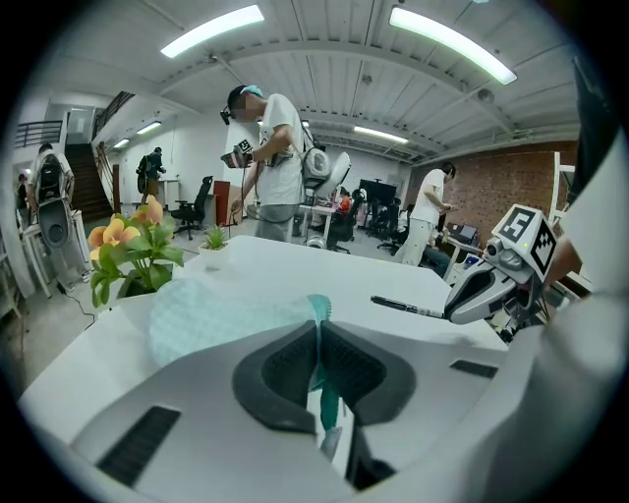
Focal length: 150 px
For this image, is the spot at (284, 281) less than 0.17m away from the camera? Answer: No
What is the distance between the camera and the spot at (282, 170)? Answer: 0.75m
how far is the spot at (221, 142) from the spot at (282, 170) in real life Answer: 3.02m
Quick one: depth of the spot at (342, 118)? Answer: 2.61m
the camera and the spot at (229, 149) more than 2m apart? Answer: Yes
